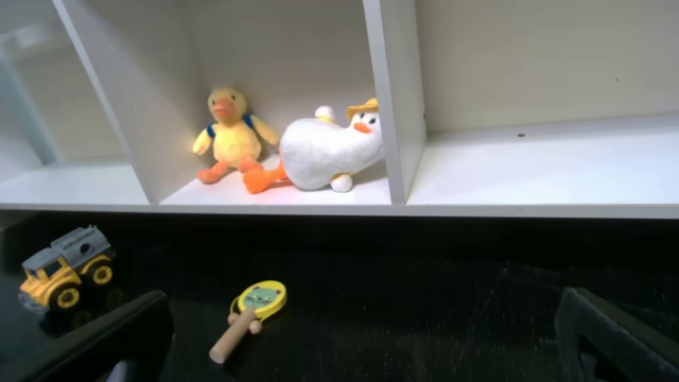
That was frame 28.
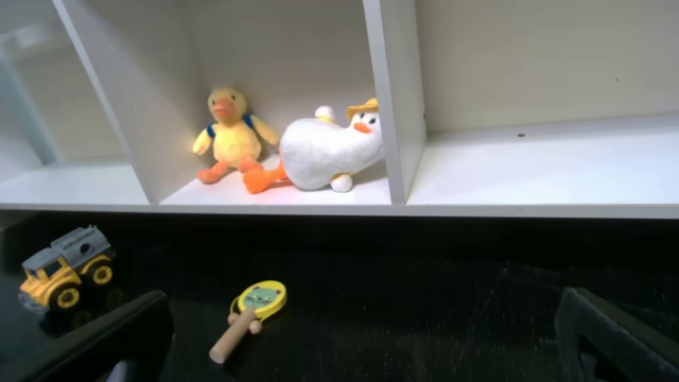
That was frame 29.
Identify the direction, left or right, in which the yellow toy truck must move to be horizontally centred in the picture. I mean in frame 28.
Right
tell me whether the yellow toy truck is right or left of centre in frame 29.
Left
